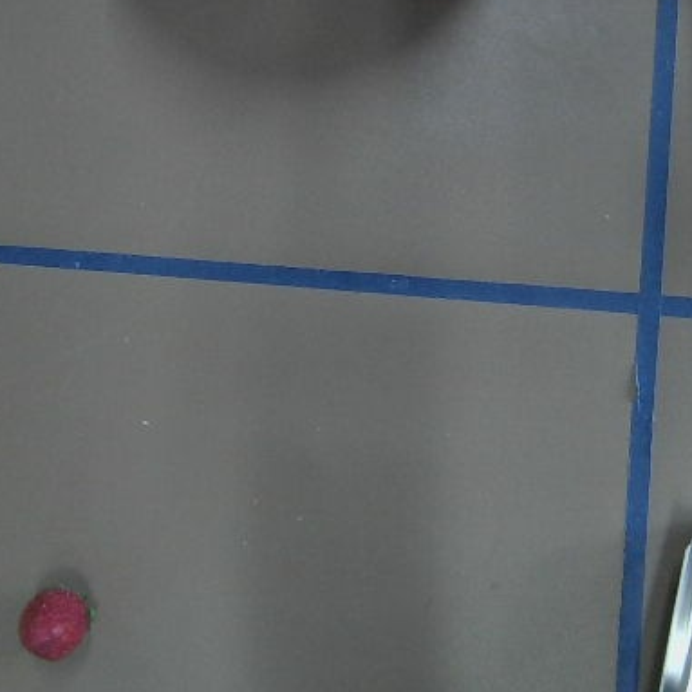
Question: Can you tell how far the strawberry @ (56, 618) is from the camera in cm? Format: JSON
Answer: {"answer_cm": 38.7}

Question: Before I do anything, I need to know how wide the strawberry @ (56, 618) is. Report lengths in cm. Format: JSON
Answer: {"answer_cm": 2.9}

